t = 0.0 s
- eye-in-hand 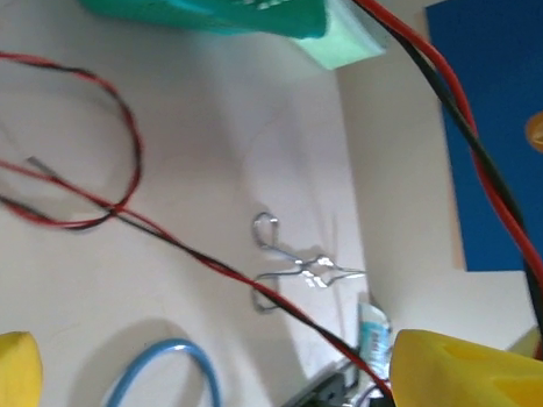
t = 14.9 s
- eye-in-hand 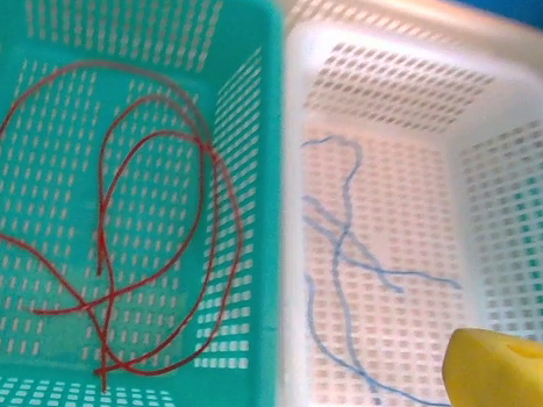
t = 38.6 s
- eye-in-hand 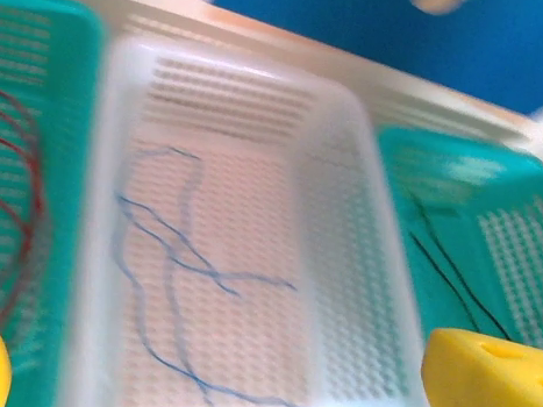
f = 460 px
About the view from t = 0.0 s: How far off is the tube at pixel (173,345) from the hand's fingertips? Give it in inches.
approximately 11.6in
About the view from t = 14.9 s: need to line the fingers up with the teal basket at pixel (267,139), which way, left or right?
right
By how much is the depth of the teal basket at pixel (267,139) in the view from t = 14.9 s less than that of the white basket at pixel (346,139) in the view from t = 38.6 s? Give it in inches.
5.4in
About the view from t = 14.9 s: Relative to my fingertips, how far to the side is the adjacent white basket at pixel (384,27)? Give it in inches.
6.3in to the right
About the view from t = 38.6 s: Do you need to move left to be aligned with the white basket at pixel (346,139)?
no
